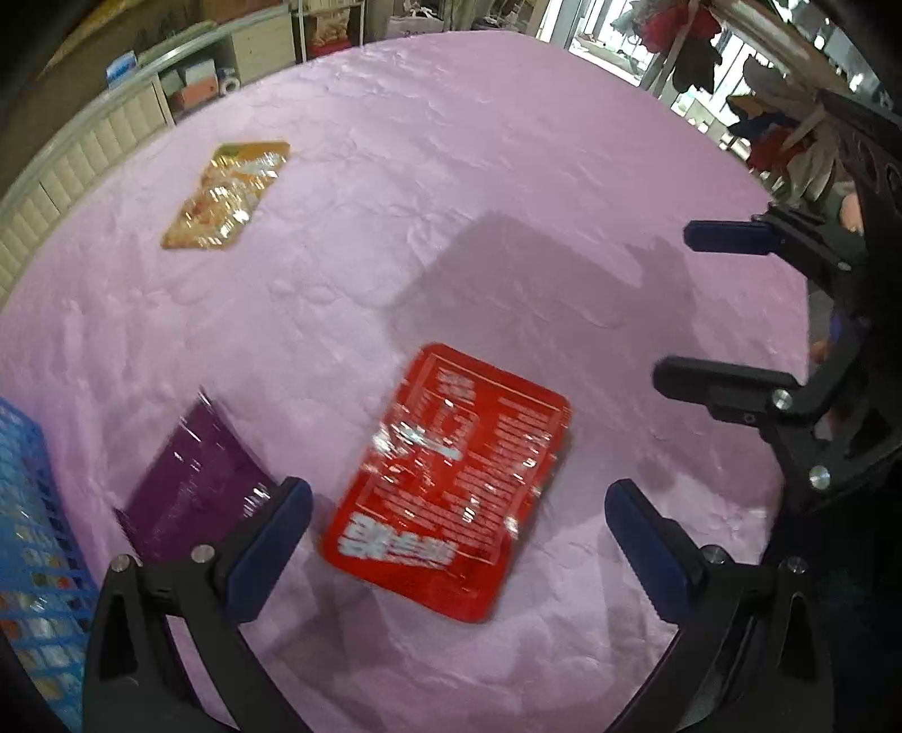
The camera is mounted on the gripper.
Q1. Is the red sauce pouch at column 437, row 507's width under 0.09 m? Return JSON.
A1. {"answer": true}

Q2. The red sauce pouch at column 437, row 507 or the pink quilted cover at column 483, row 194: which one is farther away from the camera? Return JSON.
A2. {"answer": "pink quilted cover"}

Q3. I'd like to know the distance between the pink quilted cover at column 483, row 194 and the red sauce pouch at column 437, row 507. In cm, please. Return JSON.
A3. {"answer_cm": 16.9}

